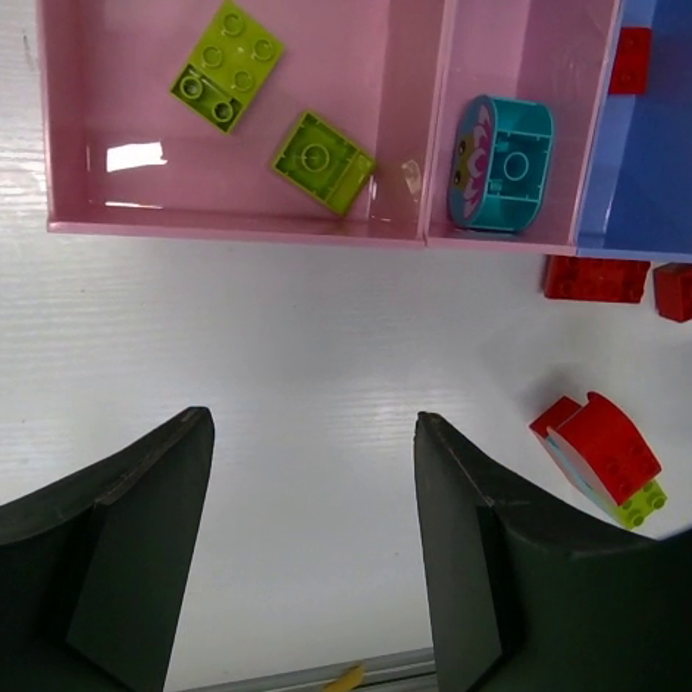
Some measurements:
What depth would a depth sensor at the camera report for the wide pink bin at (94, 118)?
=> Approx. 27 cm
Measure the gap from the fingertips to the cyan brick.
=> Approx. 19 cm
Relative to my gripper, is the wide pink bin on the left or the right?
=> Left
